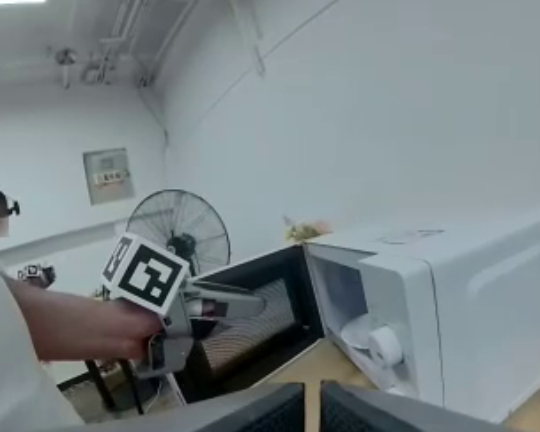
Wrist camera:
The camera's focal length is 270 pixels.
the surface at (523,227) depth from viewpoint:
8.0 inches
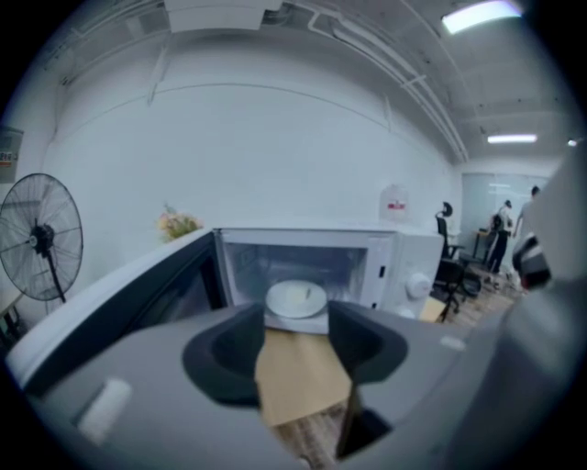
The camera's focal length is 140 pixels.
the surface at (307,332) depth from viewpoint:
10.8 inches
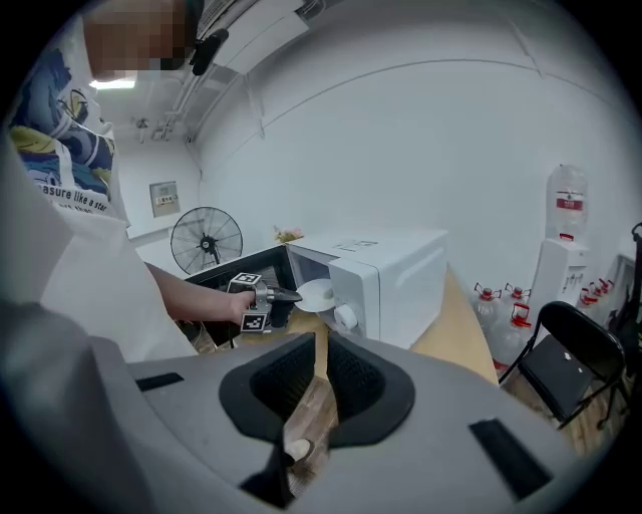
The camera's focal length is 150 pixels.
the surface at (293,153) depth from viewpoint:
45.6 inches
